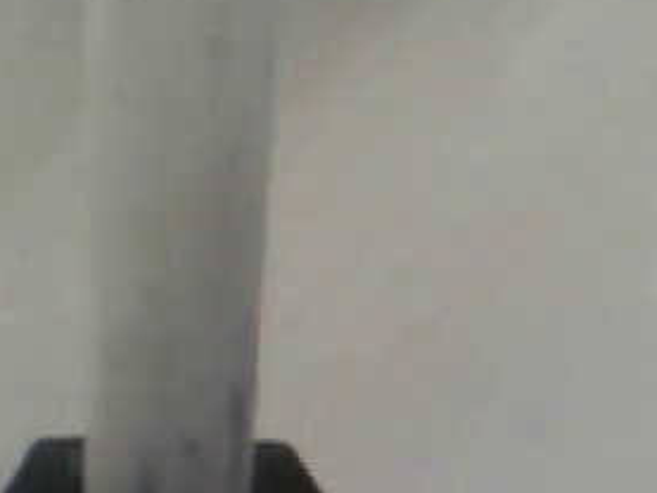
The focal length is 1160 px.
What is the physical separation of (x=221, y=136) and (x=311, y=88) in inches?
7.03

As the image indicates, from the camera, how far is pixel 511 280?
261 mm

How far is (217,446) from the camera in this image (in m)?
0.085

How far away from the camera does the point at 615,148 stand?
258 mm

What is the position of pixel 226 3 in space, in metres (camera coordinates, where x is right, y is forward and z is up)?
(-0.006, 0.073, 0.015)

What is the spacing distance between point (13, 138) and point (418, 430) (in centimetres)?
11.0

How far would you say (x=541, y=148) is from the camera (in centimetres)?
25.7

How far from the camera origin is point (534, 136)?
0.841 ft

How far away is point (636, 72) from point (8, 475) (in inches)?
6.41

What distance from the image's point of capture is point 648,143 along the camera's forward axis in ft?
0.846

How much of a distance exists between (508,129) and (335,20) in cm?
4.3

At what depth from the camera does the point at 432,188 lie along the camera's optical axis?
0.257 meters

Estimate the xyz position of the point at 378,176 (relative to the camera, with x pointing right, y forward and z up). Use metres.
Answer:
(0.011, 0.256, 0.015)

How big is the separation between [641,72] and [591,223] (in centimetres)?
3.3

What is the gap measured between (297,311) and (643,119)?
0.272 ft

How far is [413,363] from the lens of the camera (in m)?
0.262

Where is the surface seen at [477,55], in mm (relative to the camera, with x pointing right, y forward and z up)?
(31, 253, 40)

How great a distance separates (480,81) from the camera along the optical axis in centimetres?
25.4
